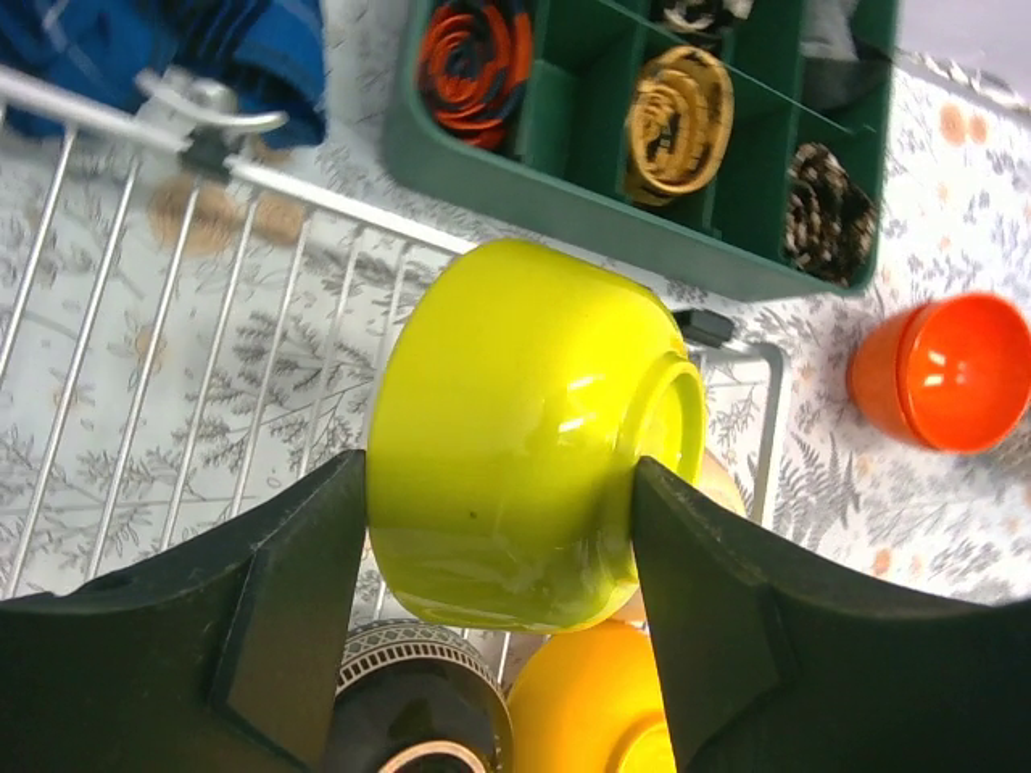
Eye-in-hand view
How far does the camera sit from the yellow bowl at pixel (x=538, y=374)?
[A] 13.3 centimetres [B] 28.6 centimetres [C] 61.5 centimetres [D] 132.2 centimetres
A

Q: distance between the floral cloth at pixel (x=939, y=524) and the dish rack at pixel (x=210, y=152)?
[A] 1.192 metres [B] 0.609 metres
B

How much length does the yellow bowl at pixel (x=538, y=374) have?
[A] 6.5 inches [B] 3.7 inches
B

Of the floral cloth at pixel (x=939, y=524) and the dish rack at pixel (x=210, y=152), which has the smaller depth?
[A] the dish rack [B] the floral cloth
A

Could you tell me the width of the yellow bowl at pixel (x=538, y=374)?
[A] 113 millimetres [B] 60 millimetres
B

